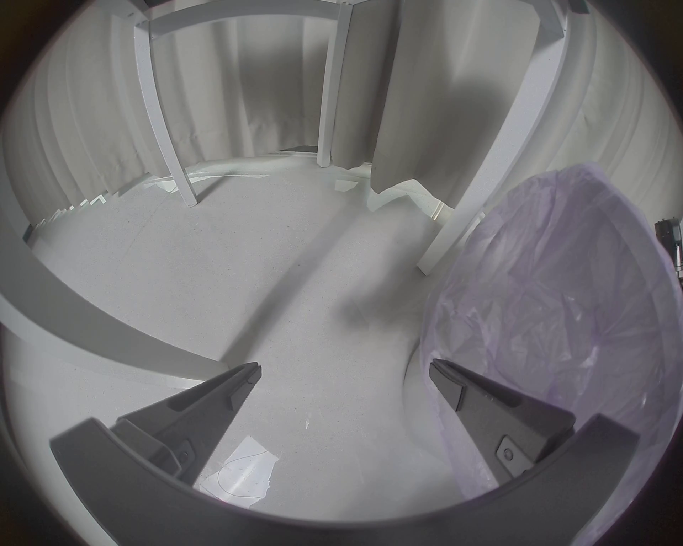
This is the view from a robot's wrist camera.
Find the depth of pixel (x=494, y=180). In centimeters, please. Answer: 13.8 centimeters
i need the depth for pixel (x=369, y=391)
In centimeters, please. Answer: 19.0 centimeters
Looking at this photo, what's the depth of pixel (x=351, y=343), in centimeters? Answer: 22.0 centimeters
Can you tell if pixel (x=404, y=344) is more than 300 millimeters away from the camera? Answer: no
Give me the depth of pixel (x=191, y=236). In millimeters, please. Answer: 278 millimeters
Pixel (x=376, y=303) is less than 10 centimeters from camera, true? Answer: no
